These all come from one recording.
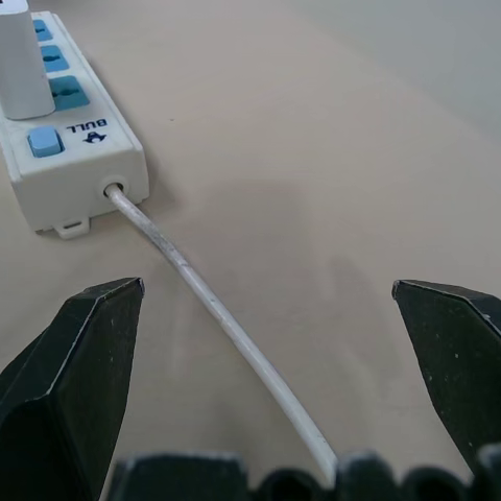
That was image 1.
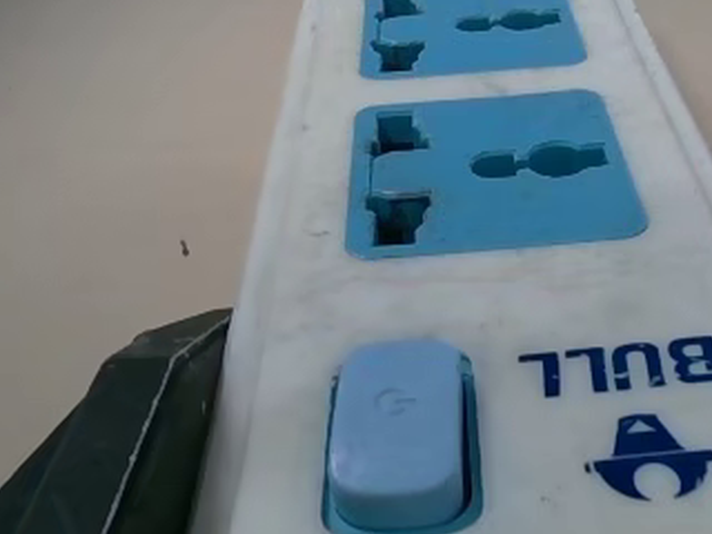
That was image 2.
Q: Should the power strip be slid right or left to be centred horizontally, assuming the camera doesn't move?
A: left
